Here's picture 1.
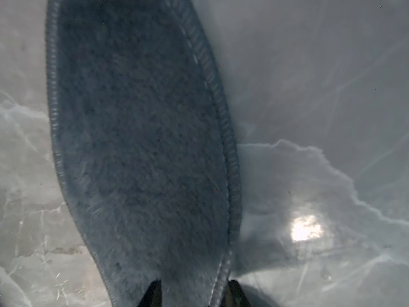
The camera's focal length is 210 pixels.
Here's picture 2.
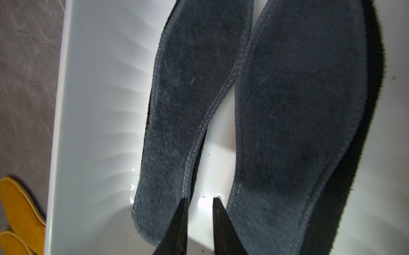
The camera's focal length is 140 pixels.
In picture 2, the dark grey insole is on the right.
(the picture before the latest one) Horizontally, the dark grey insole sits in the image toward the left.
